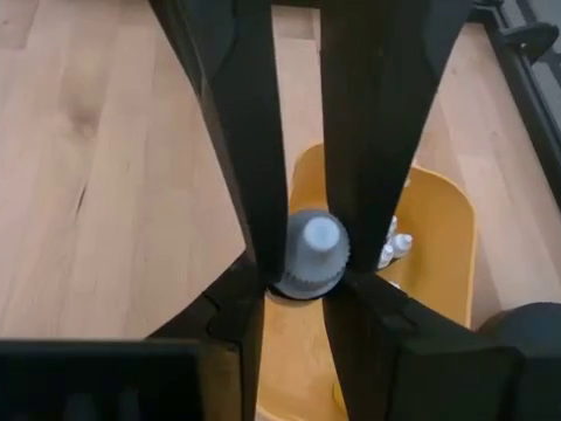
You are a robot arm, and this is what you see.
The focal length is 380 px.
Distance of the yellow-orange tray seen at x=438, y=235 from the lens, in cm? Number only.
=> 32
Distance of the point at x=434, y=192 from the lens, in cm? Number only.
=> 31
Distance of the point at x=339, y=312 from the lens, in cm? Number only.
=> 9
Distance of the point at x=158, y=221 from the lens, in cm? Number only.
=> 33
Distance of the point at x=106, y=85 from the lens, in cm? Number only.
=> 39
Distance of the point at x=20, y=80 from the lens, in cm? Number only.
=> 37
